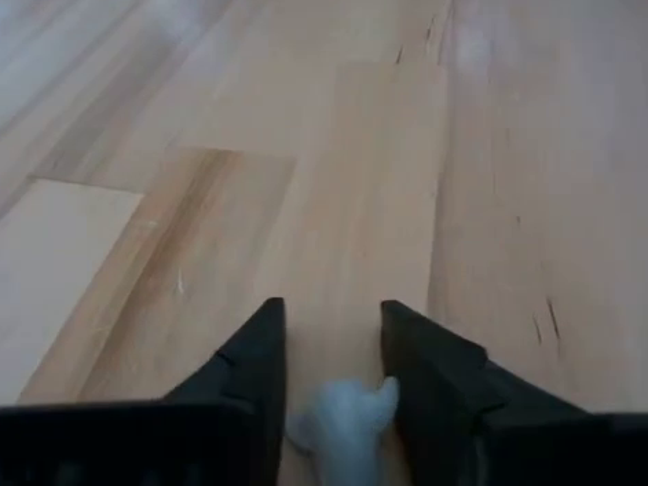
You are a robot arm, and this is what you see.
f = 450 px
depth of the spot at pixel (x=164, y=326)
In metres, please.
Approx. 0.110 m.

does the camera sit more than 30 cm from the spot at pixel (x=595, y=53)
No.

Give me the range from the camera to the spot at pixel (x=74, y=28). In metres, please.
Approx. 0.196 m.

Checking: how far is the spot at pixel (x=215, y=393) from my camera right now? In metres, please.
Approx. 0.061 m.

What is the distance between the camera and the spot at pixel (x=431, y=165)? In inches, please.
Approx. 5.6 in.

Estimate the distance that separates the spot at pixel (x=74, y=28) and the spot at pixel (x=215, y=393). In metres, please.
Approx. 0.204 m.

